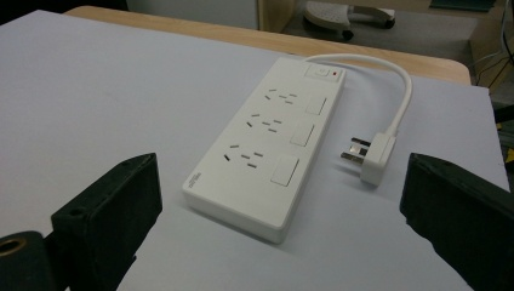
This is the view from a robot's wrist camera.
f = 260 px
Q: Measure the width of the strip near (267, 152) from the image. (Unit: centimetres) Just the number.
A: 8.6
Q: What's the depth of the strip near (267, 152) in this frame in centimetres? Just the number.
A: 22.5
